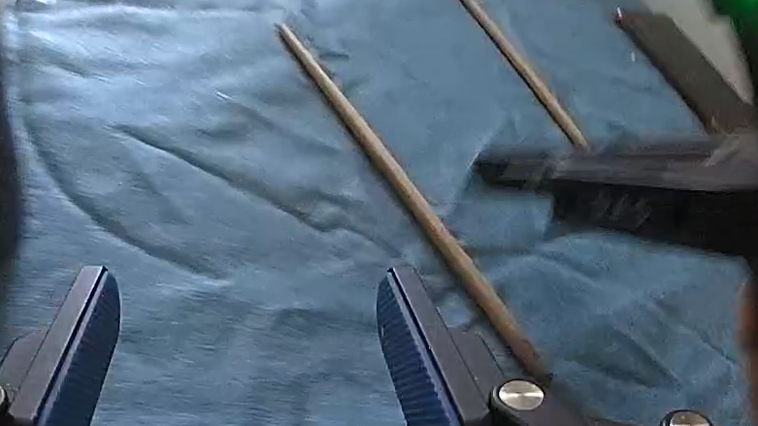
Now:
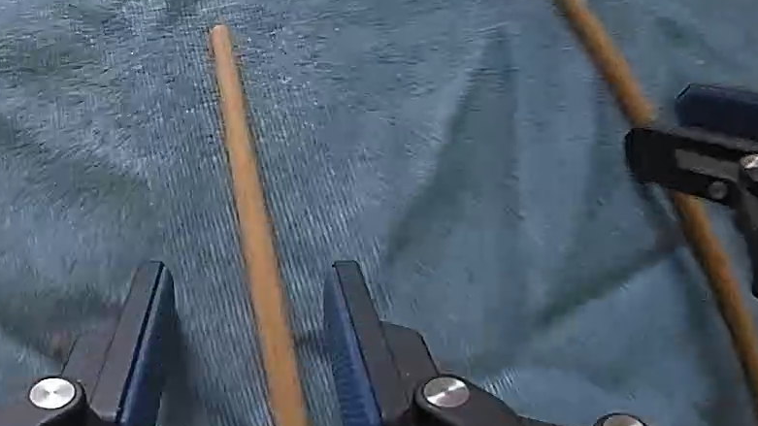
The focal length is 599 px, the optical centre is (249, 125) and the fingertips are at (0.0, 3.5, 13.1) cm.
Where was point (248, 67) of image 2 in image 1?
[385, 117]
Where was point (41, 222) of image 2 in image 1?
[290, 160]
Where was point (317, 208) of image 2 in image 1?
[422, 176]
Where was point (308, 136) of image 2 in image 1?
[416, 149]
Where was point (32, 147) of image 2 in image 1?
[282, 131]
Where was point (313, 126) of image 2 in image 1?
[419, 145]
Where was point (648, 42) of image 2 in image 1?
[599, 130]
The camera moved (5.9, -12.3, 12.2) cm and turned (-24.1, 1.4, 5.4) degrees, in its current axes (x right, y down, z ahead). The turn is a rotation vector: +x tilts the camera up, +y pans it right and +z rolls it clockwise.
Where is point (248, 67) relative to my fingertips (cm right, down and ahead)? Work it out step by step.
Same point in image 1: (385, 117)
Lens distortion: small
Corrected for the turn = (385, 117) rotated by (24.1, -1.4, -5.4) degrees = (369, -166)
Parallax in y = -166 - 67 = -233 px
Pixels from centre = -166 - 125 = -291 px
Depth = (focal length · move down - pixels from centre · move ahead) / parallax = (599 · (-12.3) - (-291) · 12.2) / (-233) = (-7367.7 - (-3550.2)) / (-233) = -3817.5 / (-233) = 16.4 cm
Right of the camera = (x - centre x) · depth / focal length = (248 - 249) · 16.4 / 599 = 0.0 cm
Down from the camera = (y - centre y) · depth / focal length = (67 - 125) · 16.4 / 599 = -1.6 cm
From the fingertips = (right, down, depth) - fingertips = (0.0, -1.6, 16.4) - (0.0, 3.5, 13.1) = (0.0, -5.1, 3.3) cm
Is that point where the fingertips would close? no
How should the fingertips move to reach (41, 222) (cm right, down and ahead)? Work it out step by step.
Same point in image 1: (290, 160)
Lens distortion: small
Corrected for the turn = (290, 160) rotated by (24.1, -1.4, -5.4) degrees = (268, -105)
Parallax in y = -105 - 222 = -327 px
Pixels from centre = -105 - 125 = -230 px
Depth = (focal length · move down - pixels from centre · move ahead) / parallax = (599 · (-12.3) - (-230) · 12.2) / (-327) = (-7367.7 - (-2806)) / (-327) = -4561.7 / (-327) = 14.0 cm
Right of the camera ≈ -5.1 cm
Down from the camera ≈ 2.4 cm
From the fingertips = (right, down, depth) - fingertips = (-5.1, 2.4, 14.0) - (0.0, 3.5, 13.1) = (-5.1, -1.1, 0.9) cm
Is that point where the fingertips would close? no
